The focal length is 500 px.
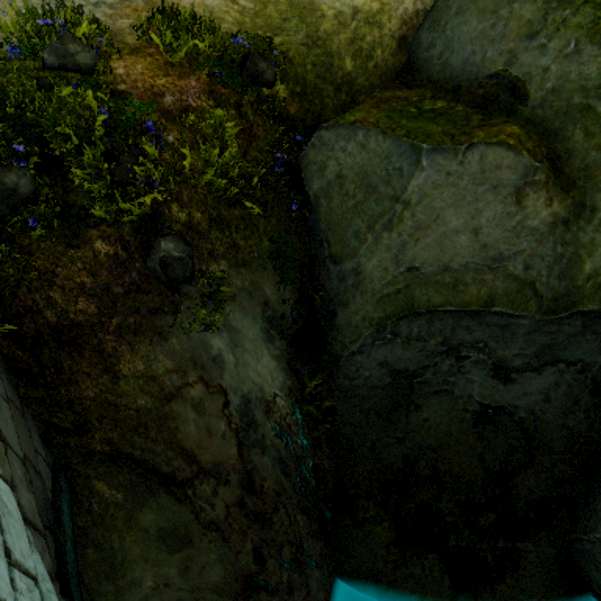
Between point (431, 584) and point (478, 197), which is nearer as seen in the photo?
point (478, 197)

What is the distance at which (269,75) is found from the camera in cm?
775

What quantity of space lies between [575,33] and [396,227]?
3.25 metres

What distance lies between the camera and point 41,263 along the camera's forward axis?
5547mm

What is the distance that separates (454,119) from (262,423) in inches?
204

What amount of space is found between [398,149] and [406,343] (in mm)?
3026

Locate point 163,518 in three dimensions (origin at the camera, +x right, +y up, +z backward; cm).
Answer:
(-183, -285, -656)

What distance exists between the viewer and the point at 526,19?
7054 mm

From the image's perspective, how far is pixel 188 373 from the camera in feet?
21.7

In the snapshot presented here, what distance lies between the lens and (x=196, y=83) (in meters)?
7.14

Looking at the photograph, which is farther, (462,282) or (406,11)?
(406,11)

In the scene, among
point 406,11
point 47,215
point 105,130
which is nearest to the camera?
point 47,215

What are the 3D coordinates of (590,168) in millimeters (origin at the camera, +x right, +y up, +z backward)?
(3695, 1722, -6736)

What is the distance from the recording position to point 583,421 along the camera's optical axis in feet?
27.3

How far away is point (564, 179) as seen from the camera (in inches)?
271

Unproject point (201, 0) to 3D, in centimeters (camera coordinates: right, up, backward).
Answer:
(-169, 504, -809)

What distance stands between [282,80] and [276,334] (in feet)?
13.5

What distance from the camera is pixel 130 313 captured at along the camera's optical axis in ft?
20.4

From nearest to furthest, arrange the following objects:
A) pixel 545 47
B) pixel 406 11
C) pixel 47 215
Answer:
pixel 47 215
pixel 545 47
pixel 406 11

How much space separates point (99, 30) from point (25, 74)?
132 centimetres

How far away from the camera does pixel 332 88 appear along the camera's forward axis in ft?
27.9

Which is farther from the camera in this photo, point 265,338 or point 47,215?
point 265,338

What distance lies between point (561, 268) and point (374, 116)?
3.32 m
